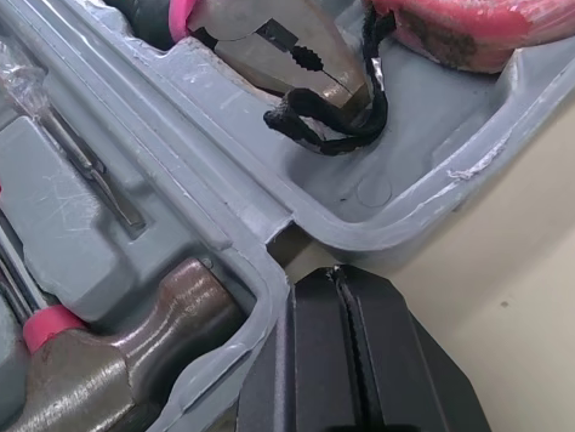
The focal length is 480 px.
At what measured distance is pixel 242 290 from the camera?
9.5 centimetres

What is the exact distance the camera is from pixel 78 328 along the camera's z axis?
0.101 metres

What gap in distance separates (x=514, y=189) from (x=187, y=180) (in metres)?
0.072

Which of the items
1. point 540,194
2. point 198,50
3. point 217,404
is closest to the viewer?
point 217,404

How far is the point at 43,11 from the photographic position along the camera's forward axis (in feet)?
0.482

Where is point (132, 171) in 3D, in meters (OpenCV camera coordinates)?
(-0.037, -0.011, 0.114)

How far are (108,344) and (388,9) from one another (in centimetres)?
10.0

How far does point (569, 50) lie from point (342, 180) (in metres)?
0.053

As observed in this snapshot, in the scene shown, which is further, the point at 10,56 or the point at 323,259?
the point at 10,56

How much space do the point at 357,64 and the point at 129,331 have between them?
0.079 metres

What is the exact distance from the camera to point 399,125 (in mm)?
111

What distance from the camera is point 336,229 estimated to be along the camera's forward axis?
0.091 meters

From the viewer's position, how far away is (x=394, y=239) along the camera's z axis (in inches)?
3.43

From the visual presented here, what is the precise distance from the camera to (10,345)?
100 millimetres

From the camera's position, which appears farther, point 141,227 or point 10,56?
point 10,56

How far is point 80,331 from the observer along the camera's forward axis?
100 mm

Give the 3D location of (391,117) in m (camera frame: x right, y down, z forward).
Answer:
(0.024, -0.023, 0.112)

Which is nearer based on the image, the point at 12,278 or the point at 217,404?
the point at 217,404

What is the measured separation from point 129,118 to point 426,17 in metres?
0.074

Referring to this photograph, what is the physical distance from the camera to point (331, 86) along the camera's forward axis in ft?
0.362

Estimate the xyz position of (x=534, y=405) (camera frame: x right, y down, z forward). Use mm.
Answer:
(45, 34, 83)

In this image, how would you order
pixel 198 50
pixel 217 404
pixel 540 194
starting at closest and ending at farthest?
pixel 217 404
pixel 540 194
pixel 198 50

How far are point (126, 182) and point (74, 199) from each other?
0.045ft
